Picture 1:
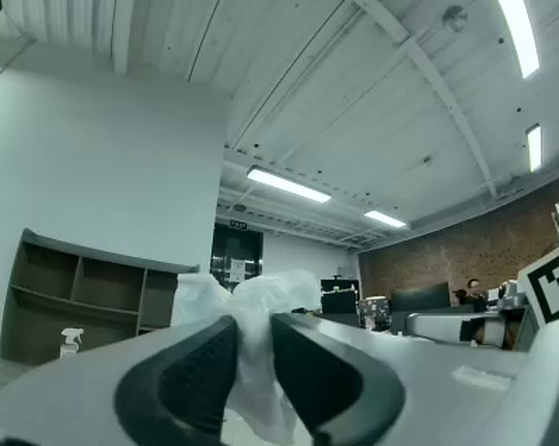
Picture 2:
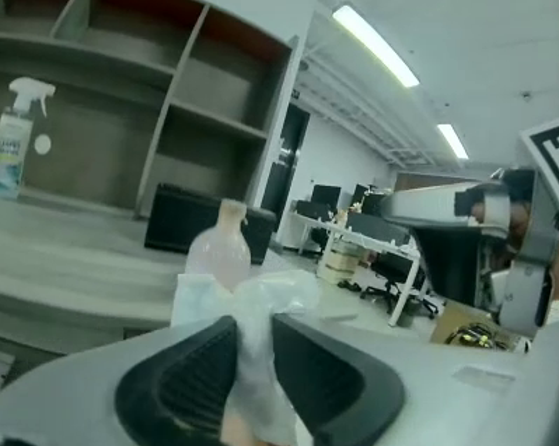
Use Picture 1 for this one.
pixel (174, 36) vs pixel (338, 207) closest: Pixel (174, 36)
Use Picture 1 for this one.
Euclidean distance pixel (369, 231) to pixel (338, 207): 1.4 m
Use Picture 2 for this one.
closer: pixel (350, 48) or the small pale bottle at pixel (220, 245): The small pale bottle at pixel (220, 245)
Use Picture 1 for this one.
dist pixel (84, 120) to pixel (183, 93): 0.8 m
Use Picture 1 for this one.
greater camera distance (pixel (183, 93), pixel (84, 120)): Pixel (183, 93)
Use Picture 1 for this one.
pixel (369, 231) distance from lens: 4.8 m
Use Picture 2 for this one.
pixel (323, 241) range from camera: 3.8 m
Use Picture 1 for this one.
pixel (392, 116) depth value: 2.0 m
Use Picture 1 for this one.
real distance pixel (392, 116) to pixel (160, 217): 2.4 m
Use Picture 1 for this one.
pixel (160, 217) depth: 1.1 m
